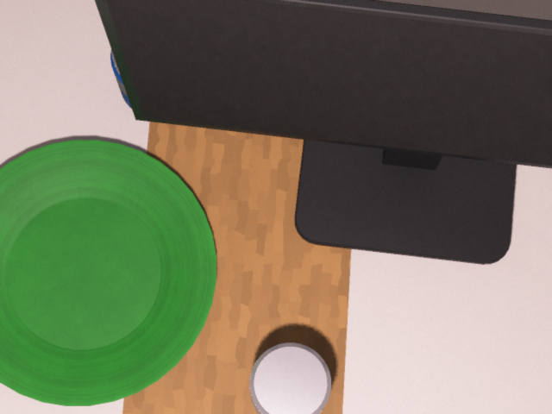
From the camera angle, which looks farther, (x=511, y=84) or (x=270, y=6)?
(x=511, y=84)

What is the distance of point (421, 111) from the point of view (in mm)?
1056

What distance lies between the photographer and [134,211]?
1259 millimetres

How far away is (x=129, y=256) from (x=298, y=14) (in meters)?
0.448

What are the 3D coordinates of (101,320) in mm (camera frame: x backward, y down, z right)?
(-1235, 113, -174)

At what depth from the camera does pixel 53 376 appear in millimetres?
1213

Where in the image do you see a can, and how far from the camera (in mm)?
(290, 380), 1117 mm

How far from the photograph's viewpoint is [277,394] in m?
1.114

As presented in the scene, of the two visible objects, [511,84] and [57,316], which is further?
[57,316]

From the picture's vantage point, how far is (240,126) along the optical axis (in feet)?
3.813

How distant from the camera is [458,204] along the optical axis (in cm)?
125.9

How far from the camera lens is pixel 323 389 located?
1116 mm

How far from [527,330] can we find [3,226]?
538 mm

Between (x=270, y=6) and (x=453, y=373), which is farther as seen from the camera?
(x=453, y=373)

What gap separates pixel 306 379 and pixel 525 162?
29.0 cm

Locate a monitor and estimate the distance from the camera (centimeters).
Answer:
(361, 98), 104.1 centimeters

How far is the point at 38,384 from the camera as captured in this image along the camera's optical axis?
1.207 m

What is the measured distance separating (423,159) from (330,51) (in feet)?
1.054

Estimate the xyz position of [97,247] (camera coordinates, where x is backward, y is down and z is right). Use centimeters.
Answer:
(-125.1, 4.1, -18.1)
